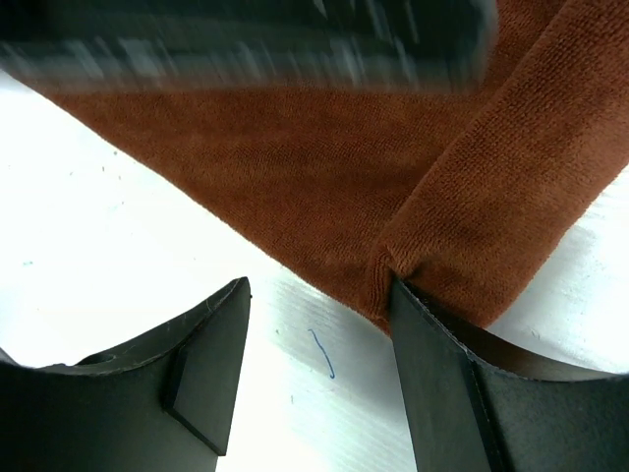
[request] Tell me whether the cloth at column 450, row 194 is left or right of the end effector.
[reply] Right, as far as I can tell.
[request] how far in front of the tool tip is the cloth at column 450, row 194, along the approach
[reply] Around 0.008 m forward.
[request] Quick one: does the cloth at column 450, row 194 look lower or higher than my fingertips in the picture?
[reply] In the picture, the cloth at column 450, row 194 appears higher than the fingertips.
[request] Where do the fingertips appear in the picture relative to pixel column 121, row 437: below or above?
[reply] The fingertips appear above pixel column 121, row 437 in the picture.
